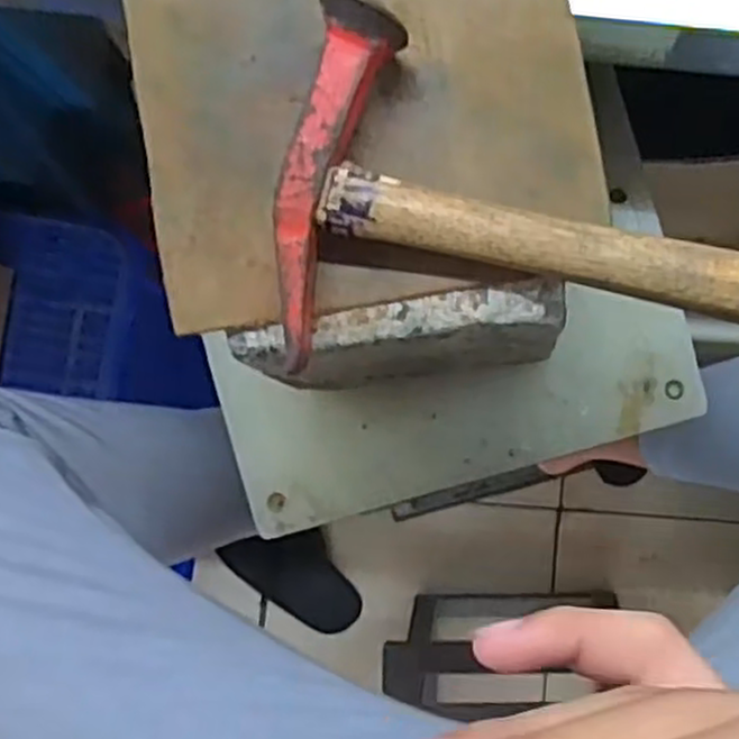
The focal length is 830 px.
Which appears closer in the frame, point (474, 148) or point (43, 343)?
point (474, 148)

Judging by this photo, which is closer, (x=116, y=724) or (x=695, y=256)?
(x=695, y=256)

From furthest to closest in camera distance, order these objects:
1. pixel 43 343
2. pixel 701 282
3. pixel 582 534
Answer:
pixel 582 534 → pixel 43 343 → pixel 701 282

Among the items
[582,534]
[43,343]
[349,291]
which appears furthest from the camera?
[582,534]

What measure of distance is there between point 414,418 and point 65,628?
21.2cm

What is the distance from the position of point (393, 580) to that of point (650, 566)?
0.36m

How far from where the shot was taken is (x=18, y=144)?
951mm

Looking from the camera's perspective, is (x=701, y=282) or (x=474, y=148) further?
(x=474, y=148)

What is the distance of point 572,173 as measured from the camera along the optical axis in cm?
36.1

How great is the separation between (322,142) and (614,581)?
3.054 ft

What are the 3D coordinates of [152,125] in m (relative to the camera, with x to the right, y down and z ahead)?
(-0.085, -0.099, 0.390)

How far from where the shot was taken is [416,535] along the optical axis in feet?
3.77

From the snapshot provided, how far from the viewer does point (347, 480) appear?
1.670 ft

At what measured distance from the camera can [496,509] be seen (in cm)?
114.6

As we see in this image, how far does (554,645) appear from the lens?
0.549 feet

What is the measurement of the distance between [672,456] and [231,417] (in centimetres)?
33.2

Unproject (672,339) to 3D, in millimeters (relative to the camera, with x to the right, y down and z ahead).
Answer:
(185, -18, 486)

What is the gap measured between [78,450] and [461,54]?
310 mm

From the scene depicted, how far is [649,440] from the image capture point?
0.64m

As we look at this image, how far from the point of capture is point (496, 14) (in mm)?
376

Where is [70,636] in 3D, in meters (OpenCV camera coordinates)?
(-0.128, 0.121, 0.397)

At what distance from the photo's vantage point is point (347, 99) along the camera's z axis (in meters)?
0.35

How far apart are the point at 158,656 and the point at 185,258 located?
0.18m
